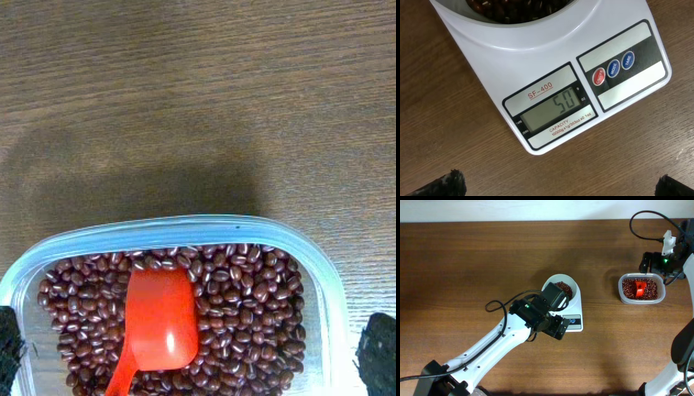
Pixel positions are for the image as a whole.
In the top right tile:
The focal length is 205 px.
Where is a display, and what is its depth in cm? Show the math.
Pixel: (554, 116)
Edge pixels: (525, 124), (575, 95)
Size in the image = sqrt((575 - 525)**2 + (124 - 95)**2) = 58 px
Real size ~ 5.1 cm
Distance from the camera = focal length * real size / size in the image = 205 * 5.1 / 58 = 18.0 cm
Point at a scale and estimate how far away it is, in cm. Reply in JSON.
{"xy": [614, 81], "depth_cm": 18.1}
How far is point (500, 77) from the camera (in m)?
0.169
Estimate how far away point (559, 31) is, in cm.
15.4
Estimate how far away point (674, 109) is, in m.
0.206
